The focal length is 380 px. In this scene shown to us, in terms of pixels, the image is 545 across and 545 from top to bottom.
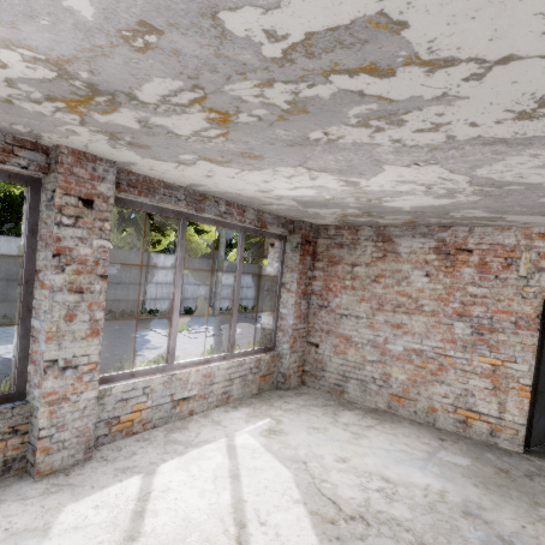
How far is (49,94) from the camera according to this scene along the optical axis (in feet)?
7.72

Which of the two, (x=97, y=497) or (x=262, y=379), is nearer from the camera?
(x=97, y=497)

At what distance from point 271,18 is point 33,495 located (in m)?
4.08

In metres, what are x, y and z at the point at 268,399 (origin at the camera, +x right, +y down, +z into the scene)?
(-0.10, 2.20, 6.61)

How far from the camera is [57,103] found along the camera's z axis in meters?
2.50

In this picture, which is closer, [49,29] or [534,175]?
[49,29]

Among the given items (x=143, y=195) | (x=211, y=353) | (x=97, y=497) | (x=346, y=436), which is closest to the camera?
(x=97, y=497)

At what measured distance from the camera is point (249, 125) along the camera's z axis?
265cm

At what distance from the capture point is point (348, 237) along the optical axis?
24.0 ft

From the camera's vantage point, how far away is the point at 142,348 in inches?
552

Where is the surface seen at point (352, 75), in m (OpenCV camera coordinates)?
(0.37, -0.94, 1.90)

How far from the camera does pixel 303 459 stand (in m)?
4.62

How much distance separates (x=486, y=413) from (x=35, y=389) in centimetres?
607

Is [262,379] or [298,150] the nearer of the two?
[298,150]

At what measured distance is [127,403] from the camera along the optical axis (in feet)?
14.8

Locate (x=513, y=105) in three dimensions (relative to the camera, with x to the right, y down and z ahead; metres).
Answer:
(1.22, -0.86, 2.11)

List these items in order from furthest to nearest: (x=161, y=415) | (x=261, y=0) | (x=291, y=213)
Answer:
(x=291, y=213)
(x=161, y=415)
(x=261, y=0)

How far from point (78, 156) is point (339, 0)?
3036 millimetres

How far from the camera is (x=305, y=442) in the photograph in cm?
509

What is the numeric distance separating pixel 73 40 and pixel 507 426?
22.2 feet

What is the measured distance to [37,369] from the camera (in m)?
3.51

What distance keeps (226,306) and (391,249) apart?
22.5 m

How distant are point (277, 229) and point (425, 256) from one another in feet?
8.15
